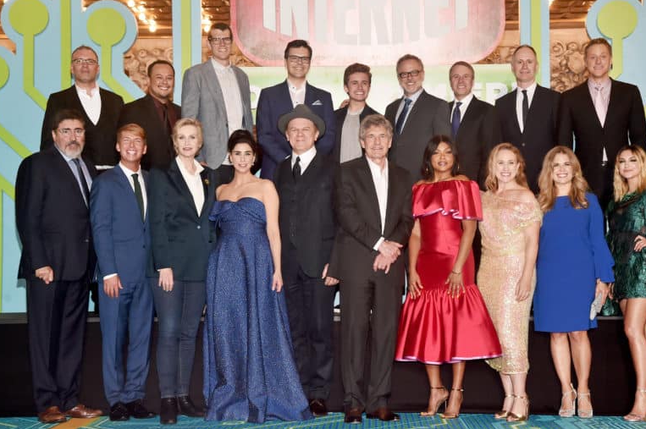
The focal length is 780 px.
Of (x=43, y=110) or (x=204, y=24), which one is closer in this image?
(x=43, y=110)

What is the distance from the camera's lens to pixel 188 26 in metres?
6.46

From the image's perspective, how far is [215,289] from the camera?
473 cm

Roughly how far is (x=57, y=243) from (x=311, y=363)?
1.72 metres

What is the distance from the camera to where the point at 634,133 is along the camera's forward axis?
5360 mm

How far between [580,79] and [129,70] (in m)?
6.68

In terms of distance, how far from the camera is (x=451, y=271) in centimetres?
465

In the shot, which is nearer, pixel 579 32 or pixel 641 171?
pixel 641 171

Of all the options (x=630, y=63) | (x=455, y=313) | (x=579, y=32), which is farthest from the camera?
(x=579, y=32)

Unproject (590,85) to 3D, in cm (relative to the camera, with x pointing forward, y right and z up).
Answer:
(545, 188, 91)

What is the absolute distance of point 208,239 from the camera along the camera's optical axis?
15.8ft

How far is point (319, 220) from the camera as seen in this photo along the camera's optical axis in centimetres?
475

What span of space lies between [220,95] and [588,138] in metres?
2.55

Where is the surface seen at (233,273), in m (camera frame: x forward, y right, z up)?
(4.72, -0.54, -0.36)

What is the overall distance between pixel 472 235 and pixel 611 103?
1.62 metres

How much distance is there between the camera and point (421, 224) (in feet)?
15.6

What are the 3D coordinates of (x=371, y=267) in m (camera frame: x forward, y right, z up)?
(4.64, 0.29, -0.32)

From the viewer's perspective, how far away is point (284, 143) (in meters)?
5.22

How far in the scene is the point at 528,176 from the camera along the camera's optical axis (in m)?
5.32

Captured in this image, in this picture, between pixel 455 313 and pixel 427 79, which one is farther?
pixel 427 79

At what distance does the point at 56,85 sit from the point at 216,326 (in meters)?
2.90

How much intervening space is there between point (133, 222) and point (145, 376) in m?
0.95

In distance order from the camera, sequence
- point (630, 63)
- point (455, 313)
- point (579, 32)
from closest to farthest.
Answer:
point (455, 313) → point (630, 63) → point (579, 32)
